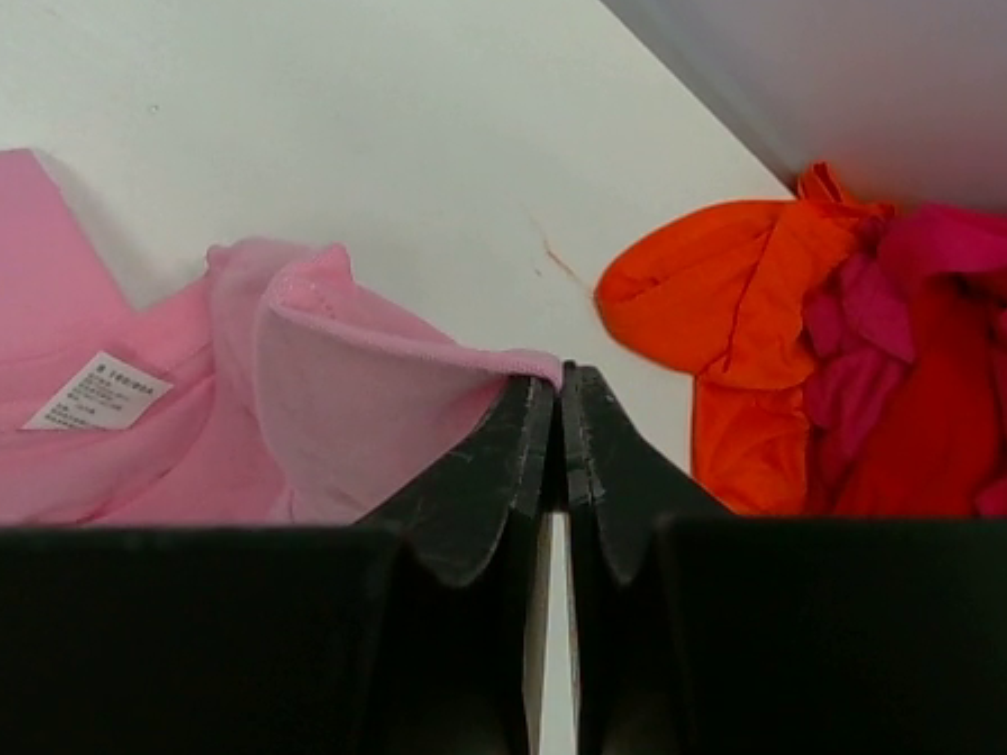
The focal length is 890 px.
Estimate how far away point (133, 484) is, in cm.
33.9
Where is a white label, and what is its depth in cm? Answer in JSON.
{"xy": [95, 392], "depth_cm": 32.5}
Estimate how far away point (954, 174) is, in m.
0.582
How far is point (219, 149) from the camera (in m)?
0.399
